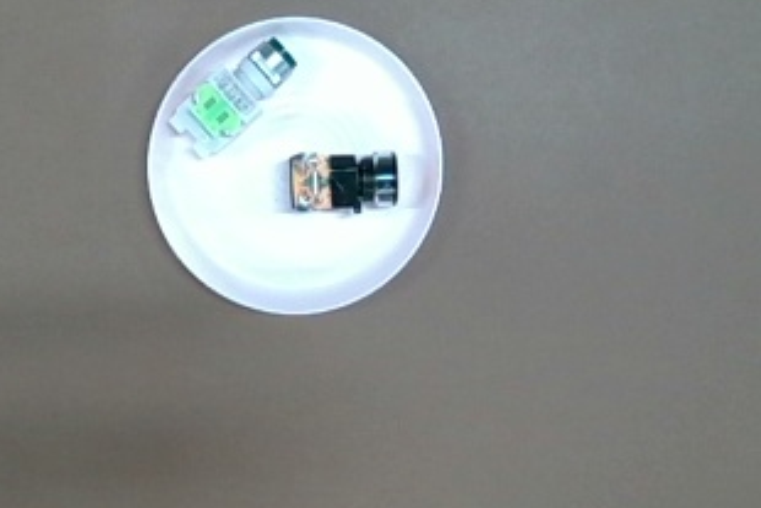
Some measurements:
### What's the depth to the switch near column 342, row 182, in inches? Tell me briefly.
Looks like 23.2 in.

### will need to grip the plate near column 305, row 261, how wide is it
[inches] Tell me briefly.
I'd estimate 7.3 in.

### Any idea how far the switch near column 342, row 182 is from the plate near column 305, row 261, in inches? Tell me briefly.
Just about 2.3 in.

